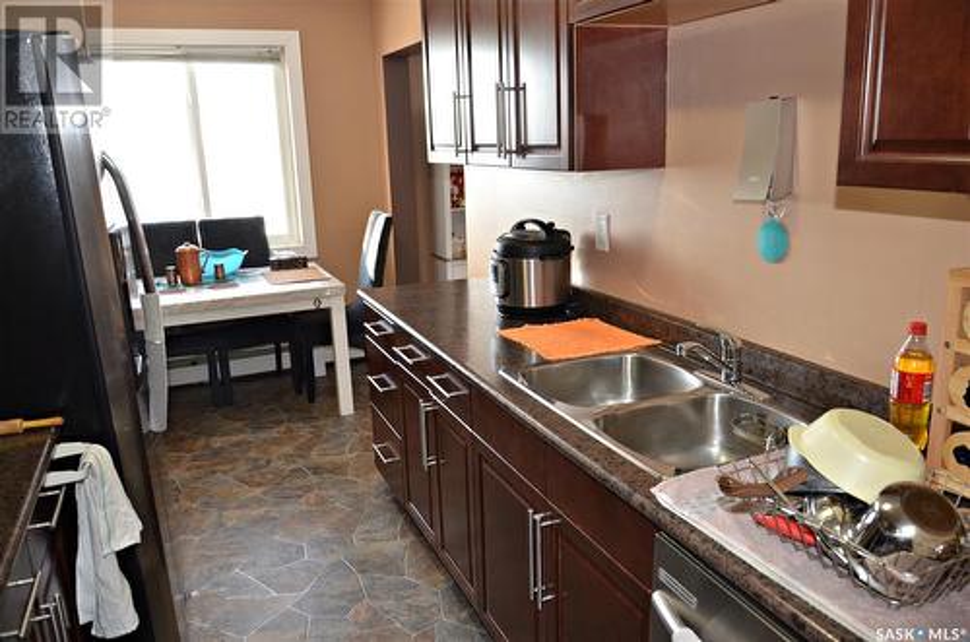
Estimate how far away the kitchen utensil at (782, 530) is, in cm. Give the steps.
Edge pixels: (753, 515), (817, 540)
Physical size ≈ 10.5 cm
Apparent size = √((817 − 753)² + (540 − 515)²) = 69 px
Focal length ≈ 730 px
Distance from the camera = focal length × physical size ÷ apparent size = 730 × 10.5 ÷ 69 = 111.1 cm
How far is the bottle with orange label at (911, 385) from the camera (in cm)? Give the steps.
Edge pixels: (923, 320), (911, 441)
Physical size ≈ 21.9 cm
Apparent size = √((923 − 911)² + (441 − 320)²) = 122 px
Distance from the camera = focal length × physical size ÷ apparent size = 730 × 21.9 ÷ 122 = 131.0 cm
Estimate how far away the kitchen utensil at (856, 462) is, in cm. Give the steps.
Edge pixels: (789, 427), (924, 480)
Physical size ≈ 22.3 cm
Apparent size = √((924 − 789)² + (480 − 427)²) = 145 px
Distance from the camera = focal length × physical size ÷ apparent size = 730 × 22.3 ÷ 145 = 112.3 cm
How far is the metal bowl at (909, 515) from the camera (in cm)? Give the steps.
Edge pixels: (853, 530), (965, 530)
Physical size ≈ 14.9 cm
Apparent size = 965 − 853 = 112 px
Distance from the camera = focal length × physical size ÷ apparent size = 730 × 14.9 ÷ 112 = 97.1 cm
